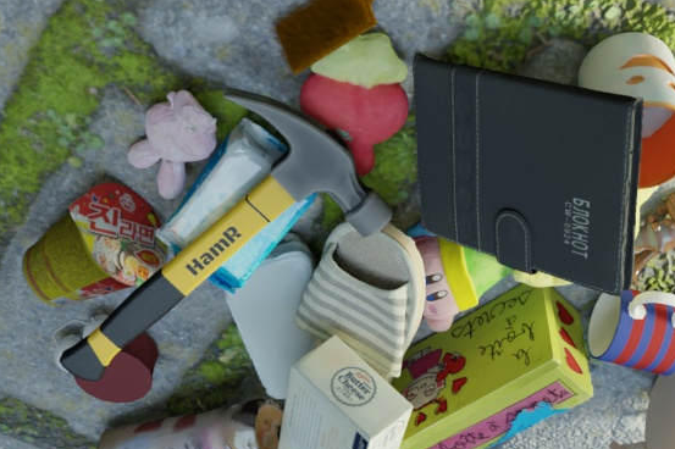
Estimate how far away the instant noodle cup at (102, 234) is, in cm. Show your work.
Edges: (36, 294), (152, 207)
Physical size ≈ 13.6 cm
Apparent size = √((152 − 36)² + (294 − 207)²) = 145 px
Focal length ≈ 1120 px
Depth = focal length × physical size / apparent size = 1120 × 13.6 / 145 = 105.0 cm
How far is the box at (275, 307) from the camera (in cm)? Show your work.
Edges: (282, 242), (282, 400)
Physical size ≈ 16.0 cm
Apparent size = 400 − 242 = 158 px
Depth = focal length × physical size / apparent size = 1120 × 16.0 / 158 = 113.4 cm
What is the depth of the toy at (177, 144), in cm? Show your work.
Edges: (191, 93), (135, 167)
Physical size ≈ 8.1 cm
Apparent size = √((191 − 135)² + (167 − 93)²) = 93 px
Depth = focal length × physical size / apparent size = 1120 × 8.1 / 93 = 97.5 cm
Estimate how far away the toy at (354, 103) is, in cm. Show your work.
Edges: (324, 56), (394, 135)
Physical size ≈ 8.9 cm
Apparent size = √((394 − 324)² + (135 − 56)²) = 106 px
Depth = focal length × physical size / apparent size = 1120 × 8.9 / 106 = 94.0 cm
